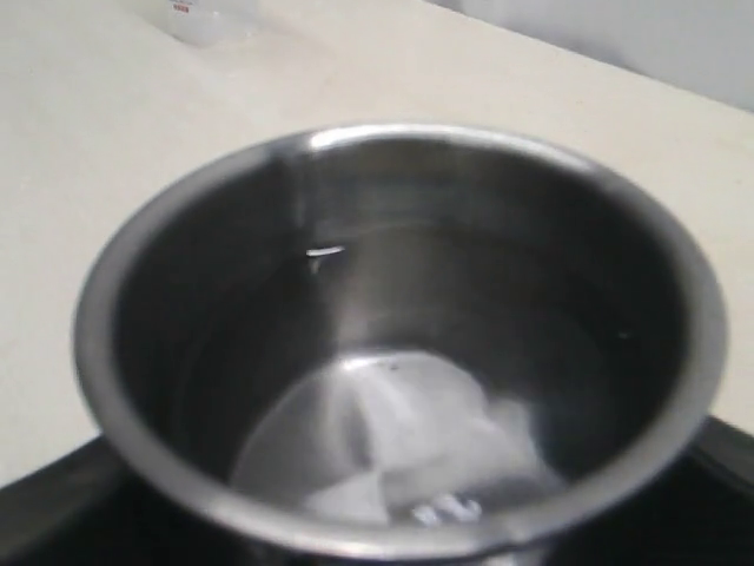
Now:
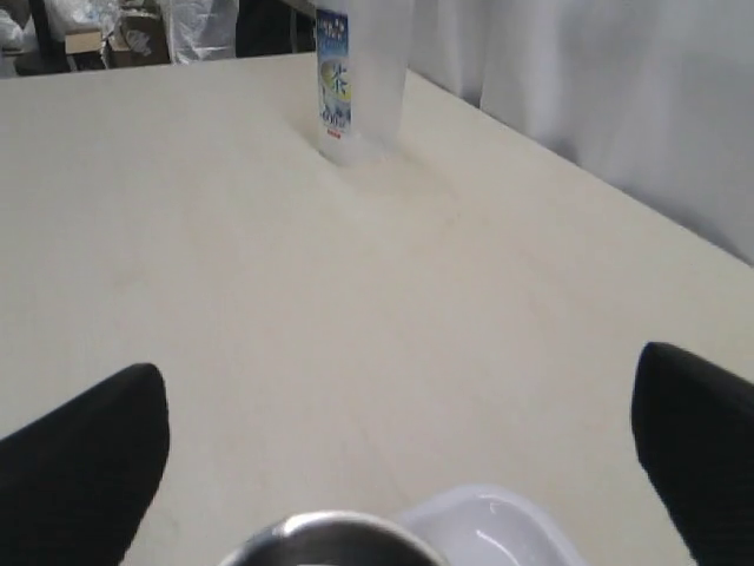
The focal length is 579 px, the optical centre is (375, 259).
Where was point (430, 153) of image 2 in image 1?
[302, 22]
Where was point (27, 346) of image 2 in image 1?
out of view
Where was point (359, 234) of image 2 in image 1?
[225, 109]
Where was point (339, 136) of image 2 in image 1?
[187, 9]
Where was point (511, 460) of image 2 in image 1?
hidden
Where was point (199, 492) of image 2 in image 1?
[43, 397]
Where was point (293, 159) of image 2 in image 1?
[143, 48]
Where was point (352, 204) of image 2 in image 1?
[215, 82]
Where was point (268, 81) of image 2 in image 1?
out of view
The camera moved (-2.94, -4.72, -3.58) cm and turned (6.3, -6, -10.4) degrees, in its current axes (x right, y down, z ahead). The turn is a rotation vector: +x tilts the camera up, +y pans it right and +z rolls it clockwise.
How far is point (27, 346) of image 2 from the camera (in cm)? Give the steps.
In image 1: out of view, so can't triangulate
Depth by eye ≈ 30.5 cm
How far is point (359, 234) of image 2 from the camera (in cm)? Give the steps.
In image 1: (225, 109)
Lens distortion: small
Without the rotation = (225, 109) rotated by (-6.3, 6, 10.4) degrees = (313, 159)
Disparity in y = 159 - 234 = -75 px
Pixels from centre = 159 - 259 = -100 px
Depth = (focal length * move down - pixels from centre * move ahead) / disparity = (579 * (-4.72) - (-100) * (-3.58)) / (-75) = (-2732.88 - 358) / (-75) = -3090.88 / (-75) = 41.2 cm
